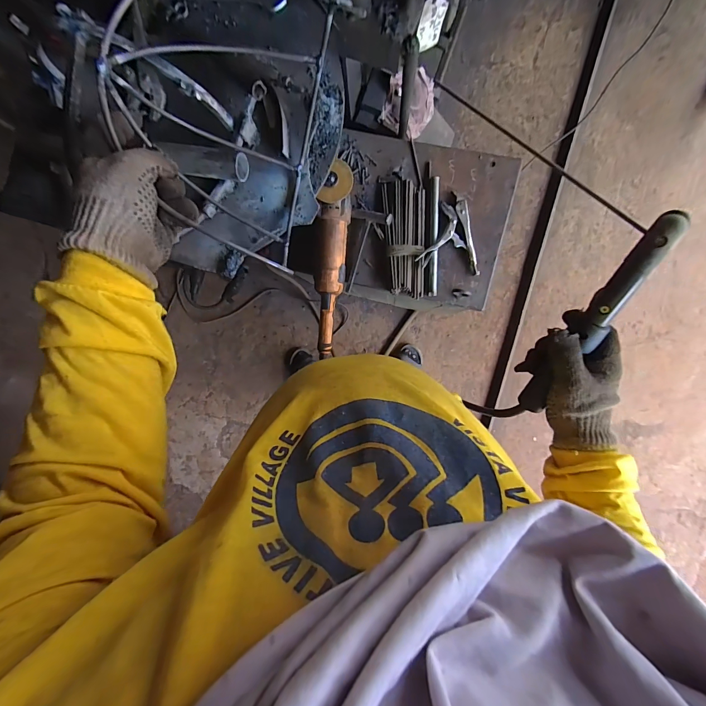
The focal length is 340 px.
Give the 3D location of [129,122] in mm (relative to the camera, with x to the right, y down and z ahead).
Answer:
(-204, -210, 309)

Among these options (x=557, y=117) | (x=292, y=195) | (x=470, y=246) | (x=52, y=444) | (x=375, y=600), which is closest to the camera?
(x=375, y=600)

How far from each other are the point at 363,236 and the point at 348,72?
1.493 feet

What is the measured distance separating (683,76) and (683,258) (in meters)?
0.607

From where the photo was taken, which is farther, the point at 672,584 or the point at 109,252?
the point at 109,252

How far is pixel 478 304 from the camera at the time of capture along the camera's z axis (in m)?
0.729

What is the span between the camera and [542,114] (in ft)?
3.793

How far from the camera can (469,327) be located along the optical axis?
1.250 m

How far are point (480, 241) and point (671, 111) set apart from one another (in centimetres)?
109.5

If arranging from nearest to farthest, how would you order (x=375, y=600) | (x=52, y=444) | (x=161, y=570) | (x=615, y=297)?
(x=375, y=600) → (x=161, y=570) → (x=52, y=444) → (x=615, y=297)

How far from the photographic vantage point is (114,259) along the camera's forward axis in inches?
10.21

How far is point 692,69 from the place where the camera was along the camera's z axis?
1150 mm

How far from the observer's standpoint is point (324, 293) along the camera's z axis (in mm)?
719

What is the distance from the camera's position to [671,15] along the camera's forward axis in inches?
44.99

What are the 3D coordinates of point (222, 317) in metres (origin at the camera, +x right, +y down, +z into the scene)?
(-0.494, -0.136, 1.279)

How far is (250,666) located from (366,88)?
117.3cm

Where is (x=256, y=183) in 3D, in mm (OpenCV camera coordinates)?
(-126, -220, 440)

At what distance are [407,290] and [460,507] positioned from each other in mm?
575

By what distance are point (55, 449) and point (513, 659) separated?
0.966ft

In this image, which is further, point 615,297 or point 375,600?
point 615,297

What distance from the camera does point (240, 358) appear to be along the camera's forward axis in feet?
4.346

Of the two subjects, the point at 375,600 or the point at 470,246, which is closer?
the point at 375,600

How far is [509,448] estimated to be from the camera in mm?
1268
